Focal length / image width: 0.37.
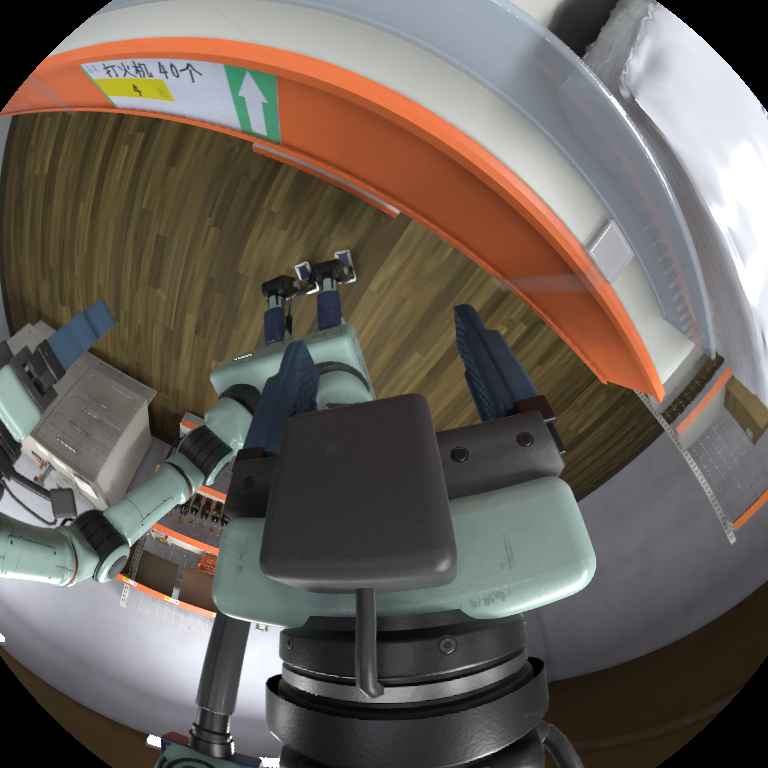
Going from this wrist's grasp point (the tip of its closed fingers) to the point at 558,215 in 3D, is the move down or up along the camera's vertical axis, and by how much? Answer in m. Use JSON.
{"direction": "up", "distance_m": 0.019}

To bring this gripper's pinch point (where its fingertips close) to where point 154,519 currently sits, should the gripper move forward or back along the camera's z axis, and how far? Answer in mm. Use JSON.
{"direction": "forward", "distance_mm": 173}

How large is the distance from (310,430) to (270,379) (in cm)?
8.5

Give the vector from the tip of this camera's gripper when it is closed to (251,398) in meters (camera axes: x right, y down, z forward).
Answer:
(-0.299, 0.056, 0.437)

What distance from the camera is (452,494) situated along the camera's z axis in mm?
60

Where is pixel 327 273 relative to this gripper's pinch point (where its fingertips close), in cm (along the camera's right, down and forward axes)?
(-17.8, -32.8, 68.5)

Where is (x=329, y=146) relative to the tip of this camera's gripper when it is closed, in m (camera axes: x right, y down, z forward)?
(-0.015, -0.046, -0.095)

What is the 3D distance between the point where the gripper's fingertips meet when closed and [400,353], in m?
1.420

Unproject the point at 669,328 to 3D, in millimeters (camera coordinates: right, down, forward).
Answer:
(116, -23, 72)

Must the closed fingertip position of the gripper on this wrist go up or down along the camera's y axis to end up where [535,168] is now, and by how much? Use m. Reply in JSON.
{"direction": "up", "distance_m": 0.027}

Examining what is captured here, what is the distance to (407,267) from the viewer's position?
126.5cm

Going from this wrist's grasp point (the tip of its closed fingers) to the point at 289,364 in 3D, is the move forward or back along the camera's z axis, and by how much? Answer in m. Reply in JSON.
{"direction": "back", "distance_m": 0.021}

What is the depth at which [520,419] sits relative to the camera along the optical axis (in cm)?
7.0

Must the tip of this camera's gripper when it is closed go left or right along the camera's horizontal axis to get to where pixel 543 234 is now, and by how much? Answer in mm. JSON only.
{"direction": "right", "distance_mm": 42}

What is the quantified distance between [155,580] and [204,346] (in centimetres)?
160.4

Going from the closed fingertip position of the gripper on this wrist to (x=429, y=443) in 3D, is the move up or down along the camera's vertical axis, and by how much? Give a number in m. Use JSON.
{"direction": "down", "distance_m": 0.033}

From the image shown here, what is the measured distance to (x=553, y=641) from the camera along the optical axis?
208.6 cm

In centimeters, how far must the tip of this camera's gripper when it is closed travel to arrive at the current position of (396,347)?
139.8

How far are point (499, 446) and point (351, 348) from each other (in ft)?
1.735

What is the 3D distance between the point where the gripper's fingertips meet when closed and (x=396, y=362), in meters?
1.452
